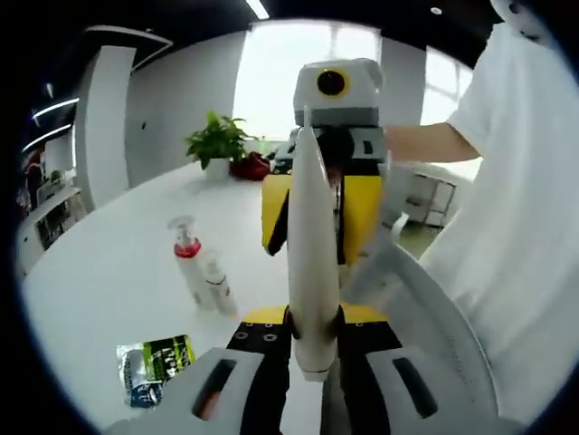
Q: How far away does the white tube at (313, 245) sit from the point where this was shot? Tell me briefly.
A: It's 8.0 cm away.
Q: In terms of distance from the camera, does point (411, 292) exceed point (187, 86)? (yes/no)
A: no
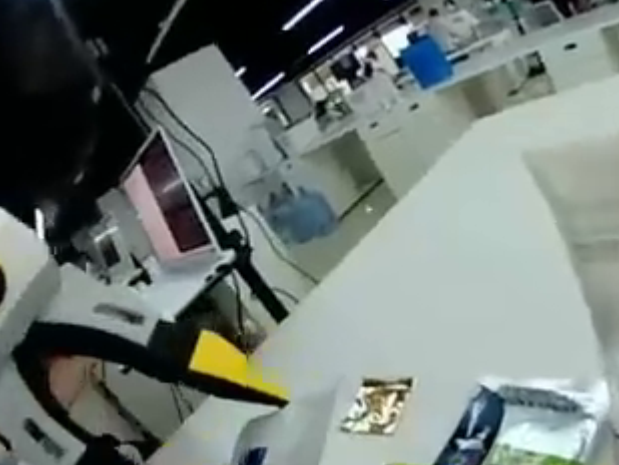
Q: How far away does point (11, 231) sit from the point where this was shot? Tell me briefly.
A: It's 14.2 cm away.
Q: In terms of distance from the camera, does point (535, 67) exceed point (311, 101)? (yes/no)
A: no
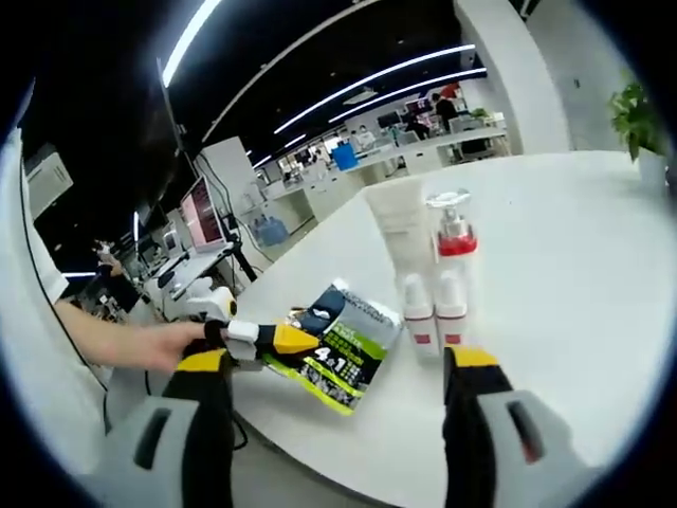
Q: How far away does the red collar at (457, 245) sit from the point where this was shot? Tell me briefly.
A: It's 17.1 cm away.
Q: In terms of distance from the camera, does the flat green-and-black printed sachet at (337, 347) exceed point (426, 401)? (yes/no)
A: yes
